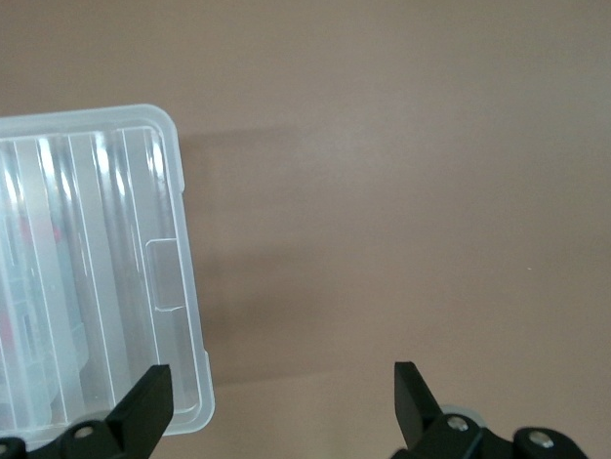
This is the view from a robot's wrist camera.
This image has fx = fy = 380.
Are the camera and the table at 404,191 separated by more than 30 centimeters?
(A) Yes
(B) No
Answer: A
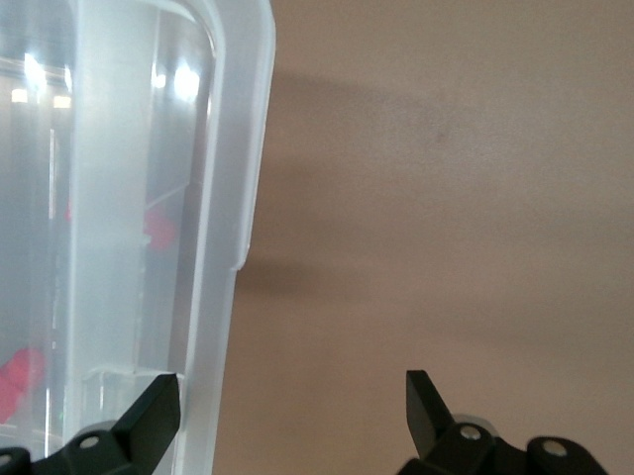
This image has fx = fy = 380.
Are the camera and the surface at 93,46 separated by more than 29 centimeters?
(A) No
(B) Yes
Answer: A
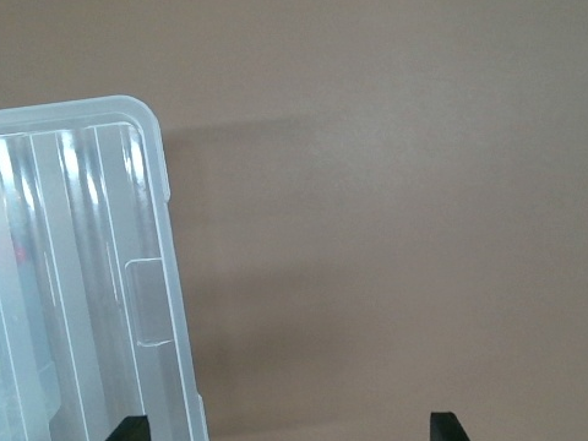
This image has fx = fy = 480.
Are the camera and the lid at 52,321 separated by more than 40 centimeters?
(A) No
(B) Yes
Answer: B
